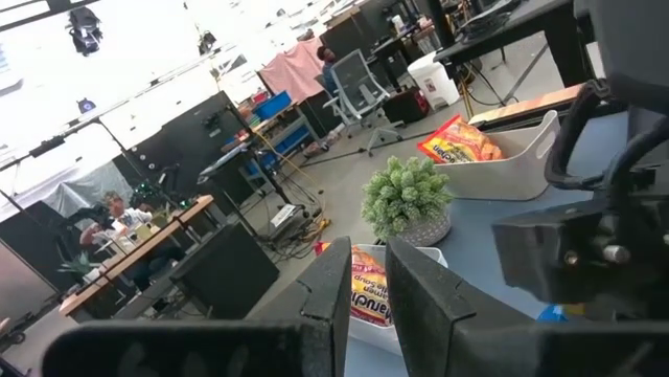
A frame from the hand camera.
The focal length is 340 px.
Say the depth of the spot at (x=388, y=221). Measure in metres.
0.515 m
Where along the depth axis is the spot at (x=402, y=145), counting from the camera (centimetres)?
379.9 cm
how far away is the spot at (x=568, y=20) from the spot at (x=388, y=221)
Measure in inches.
31.4 in
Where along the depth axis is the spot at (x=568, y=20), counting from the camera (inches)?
34.2 in
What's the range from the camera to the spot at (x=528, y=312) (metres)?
0.358 m
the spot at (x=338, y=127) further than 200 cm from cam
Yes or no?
yes
